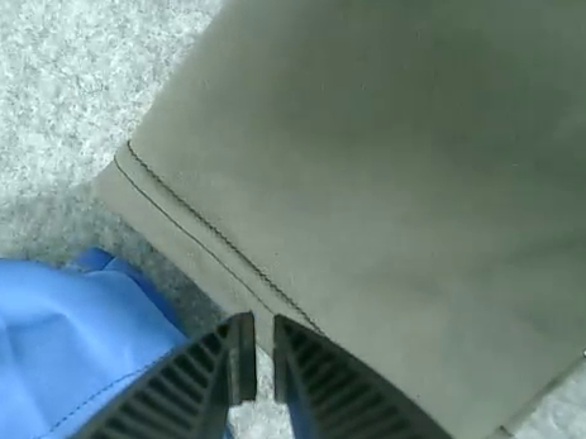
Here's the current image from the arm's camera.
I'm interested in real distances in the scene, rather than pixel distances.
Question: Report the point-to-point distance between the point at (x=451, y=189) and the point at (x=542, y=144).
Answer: roughly 1.2 in

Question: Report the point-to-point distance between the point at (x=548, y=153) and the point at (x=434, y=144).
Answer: roughly 1.3 in

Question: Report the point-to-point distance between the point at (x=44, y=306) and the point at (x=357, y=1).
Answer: roughly 5.3 in

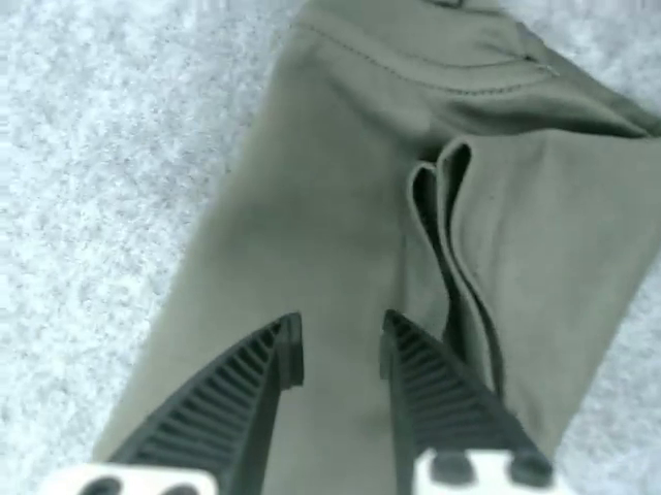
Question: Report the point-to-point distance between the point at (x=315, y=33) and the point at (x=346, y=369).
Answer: roughly 4.1 in

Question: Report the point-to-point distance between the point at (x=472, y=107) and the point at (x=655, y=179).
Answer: roughly 2.1 in

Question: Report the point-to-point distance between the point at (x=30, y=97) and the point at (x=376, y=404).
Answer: roughly 6.7 in

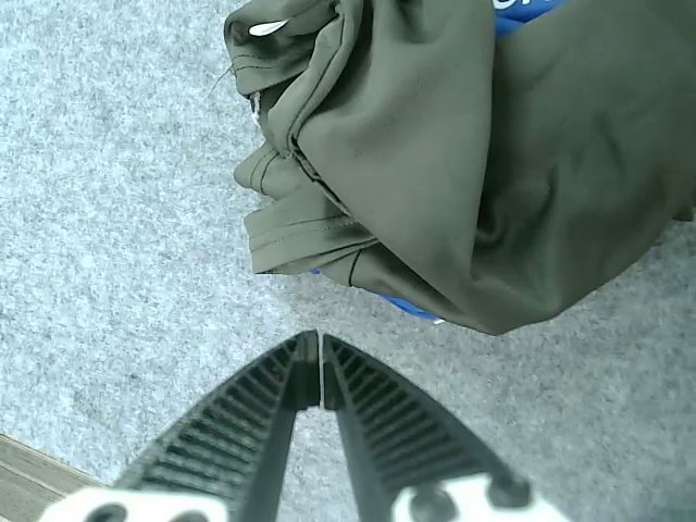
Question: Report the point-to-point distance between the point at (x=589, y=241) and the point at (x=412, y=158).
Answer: roughly 3.1 in

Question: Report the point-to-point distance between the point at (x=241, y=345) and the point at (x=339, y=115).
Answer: roughly 6.6 in

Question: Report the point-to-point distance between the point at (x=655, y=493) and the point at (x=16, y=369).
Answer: roughly 15.3 in

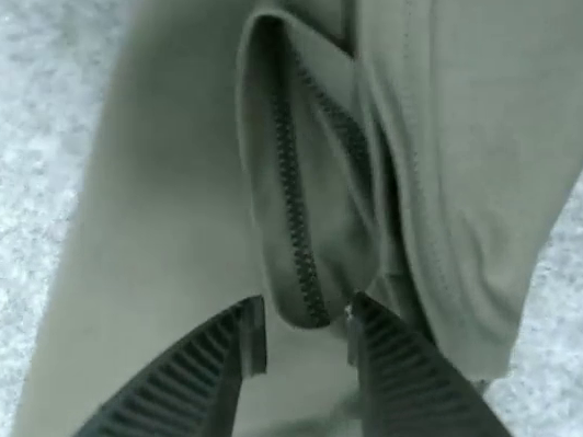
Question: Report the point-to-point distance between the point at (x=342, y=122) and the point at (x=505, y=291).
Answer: roughly 2.7 in

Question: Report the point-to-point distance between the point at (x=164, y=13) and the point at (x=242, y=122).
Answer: roughly 1.5 in

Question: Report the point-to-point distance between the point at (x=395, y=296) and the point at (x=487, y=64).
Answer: roughly 2.6 in

